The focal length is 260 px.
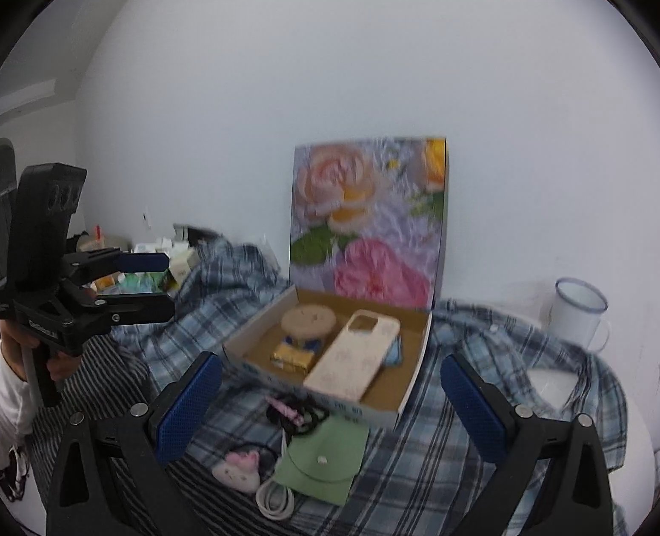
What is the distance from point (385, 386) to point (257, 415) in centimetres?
15.8

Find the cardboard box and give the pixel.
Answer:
[405,390]

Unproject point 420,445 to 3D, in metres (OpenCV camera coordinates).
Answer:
(0.092, 0.179, 0.208)

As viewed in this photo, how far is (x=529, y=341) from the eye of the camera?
28.6 cm

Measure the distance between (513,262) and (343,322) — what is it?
0.33 meters

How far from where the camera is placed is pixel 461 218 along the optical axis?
414mm

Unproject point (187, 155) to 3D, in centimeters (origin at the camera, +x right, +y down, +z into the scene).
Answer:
(-43.9, -35.4, 67.1)

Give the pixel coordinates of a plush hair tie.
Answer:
(239, 466)

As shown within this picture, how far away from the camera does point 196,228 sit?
0.67 m

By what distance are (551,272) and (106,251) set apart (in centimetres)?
64.3

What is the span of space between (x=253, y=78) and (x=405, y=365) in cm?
66.4

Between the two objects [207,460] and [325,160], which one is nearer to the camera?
[207,460]

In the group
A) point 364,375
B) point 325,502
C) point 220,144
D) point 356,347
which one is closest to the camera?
point 325,502

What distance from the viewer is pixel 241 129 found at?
0.55 meters

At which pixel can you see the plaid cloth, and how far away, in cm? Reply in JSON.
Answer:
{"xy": [450, 454], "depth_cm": 19.0}

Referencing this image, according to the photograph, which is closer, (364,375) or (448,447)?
(448,447)

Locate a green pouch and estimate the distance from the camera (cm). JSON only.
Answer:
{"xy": [326, 463], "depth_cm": 19.1}

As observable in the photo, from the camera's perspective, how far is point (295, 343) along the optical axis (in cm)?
35.1

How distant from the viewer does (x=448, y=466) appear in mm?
178

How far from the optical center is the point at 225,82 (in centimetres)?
51.8

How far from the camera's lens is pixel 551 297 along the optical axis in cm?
36.6
